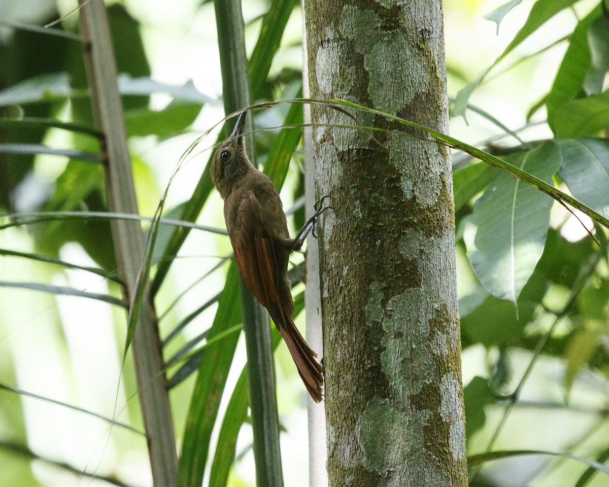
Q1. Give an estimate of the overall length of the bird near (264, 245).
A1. Approximately 20.8 cm

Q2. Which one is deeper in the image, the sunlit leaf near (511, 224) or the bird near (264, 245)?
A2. The bird

